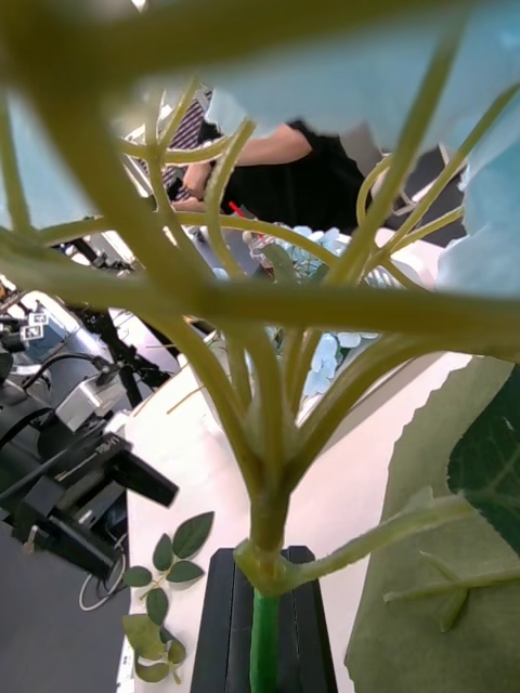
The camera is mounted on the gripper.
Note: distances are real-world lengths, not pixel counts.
The distance separating the spot at [178, 512] and the spot at [145, 443] is roughly two hundred twenty-eight millimetres.
In camera coordinates, the spot at [96, 468] has a depth of three hundred seventy-one millimetres.
The direct distance between the spot at [364, 427] and the spot at [234, 537] works out to two hundred thirty-one millimetres.
